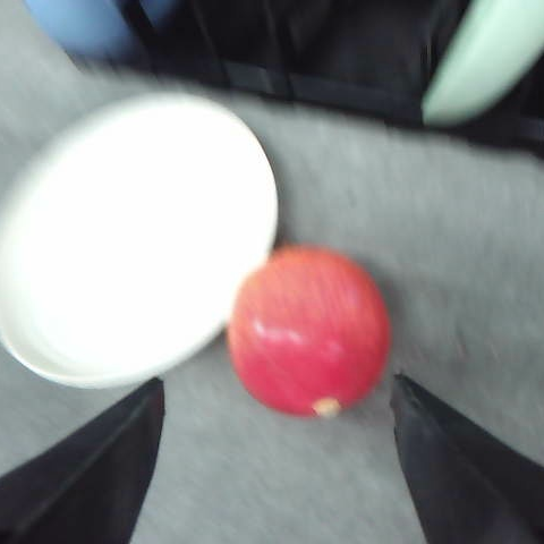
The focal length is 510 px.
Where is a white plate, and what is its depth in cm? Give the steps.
Pixel: (126, 240)
Endpoints: (42, 375), (217, 105)
Span in the image = √((217 - 42)² + (375 - 105)²) = 322 px
Actual span ≈ 20.2 cm
Depth = focal length × actual span / span in the image = 510 × 20.2 / 322 = 32.0 cm
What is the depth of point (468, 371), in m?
0.253
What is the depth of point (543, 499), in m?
0.074
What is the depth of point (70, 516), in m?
0.078
